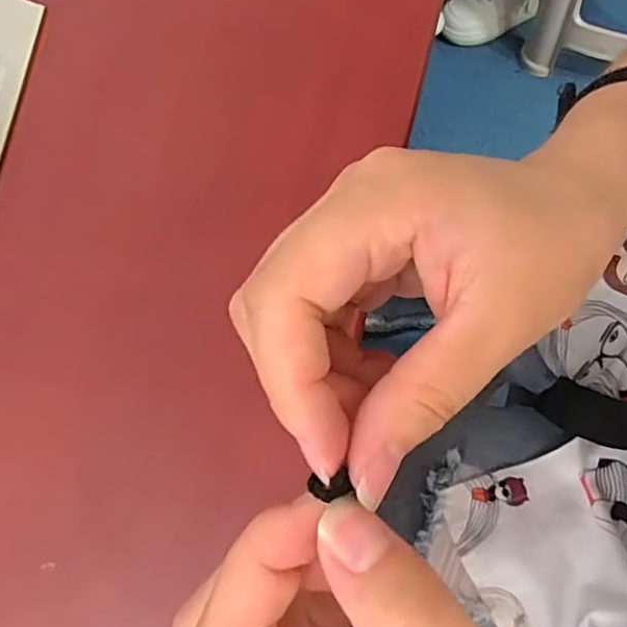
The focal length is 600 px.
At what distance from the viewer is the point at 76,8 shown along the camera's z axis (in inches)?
14.54

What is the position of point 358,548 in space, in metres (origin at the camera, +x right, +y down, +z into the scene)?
(0.012, 0.051, 0.138)

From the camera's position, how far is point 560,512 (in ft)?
1.273

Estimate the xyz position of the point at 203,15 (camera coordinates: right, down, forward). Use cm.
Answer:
(-5.9, -17.5, 35.1)

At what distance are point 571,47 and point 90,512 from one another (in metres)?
1.180

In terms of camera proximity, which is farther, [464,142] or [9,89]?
[464,142]

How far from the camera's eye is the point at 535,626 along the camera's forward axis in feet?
1.222

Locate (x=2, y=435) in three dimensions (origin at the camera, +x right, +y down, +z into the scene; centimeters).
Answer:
(-13.0, 5.1, 30.8)

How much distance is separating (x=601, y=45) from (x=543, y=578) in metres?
1.054

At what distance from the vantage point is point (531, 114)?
47.24 inches

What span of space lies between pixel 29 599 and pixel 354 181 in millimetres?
233

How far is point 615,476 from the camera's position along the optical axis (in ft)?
1.188

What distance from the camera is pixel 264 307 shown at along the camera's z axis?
0.446 feet

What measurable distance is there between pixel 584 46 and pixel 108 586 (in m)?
1.193

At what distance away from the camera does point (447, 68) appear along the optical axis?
4.007 feet

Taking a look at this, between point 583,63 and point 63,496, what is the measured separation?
1.234 metres

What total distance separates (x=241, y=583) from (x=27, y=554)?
7.08 inches

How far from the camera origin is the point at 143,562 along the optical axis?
0.905 feet

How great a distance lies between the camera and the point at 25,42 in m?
0.363
